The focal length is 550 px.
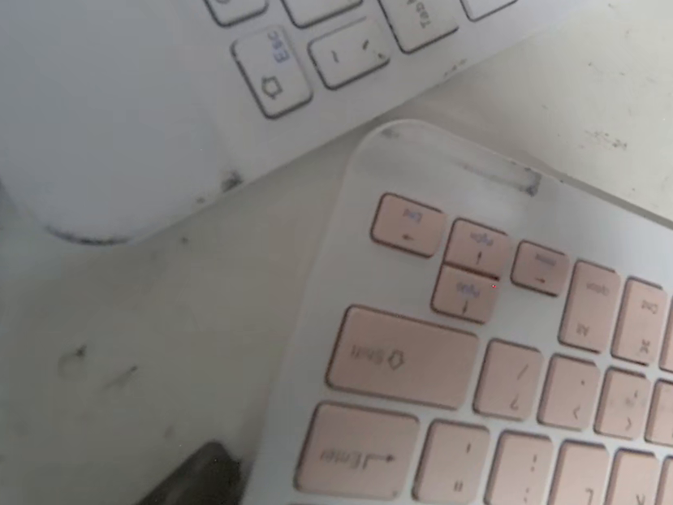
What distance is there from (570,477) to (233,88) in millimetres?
109

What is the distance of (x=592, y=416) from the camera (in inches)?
5.04

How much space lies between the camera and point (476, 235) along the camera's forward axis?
117 mm

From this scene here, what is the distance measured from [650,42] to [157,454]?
5.25 inches

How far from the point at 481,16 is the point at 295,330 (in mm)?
71

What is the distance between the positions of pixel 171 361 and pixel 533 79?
8.7 cm

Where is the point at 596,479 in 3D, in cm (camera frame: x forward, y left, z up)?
(13.0, -6.2, -5.2)

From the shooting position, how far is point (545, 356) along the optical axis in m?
0.124

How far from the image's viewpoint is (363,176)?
0.109 m

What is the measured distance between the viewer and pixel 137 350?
103 millimetres

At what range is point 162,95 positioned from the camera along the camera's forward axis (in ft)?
0.327

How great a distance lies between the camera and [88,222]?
3.93 inches

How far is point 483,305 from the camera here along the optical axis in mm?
118

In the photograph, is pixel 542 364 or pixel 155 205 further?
pixel 542 364

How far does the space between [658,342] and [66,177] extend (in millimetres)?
131

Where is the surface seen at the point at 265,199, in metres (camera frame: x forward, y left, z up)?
(0.105, 0.011, 0.009)

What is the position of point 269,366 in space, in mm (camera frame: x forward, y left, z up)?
(108, 10, -18)

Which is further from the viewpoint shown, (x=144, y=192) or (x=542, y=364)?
(x=542, y=364)

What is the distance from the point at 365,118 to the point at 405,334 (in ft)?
0.134

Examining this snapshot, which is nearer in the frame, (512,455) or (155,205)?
(155,205)

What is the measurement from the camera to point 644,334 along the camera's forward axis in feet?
0.425
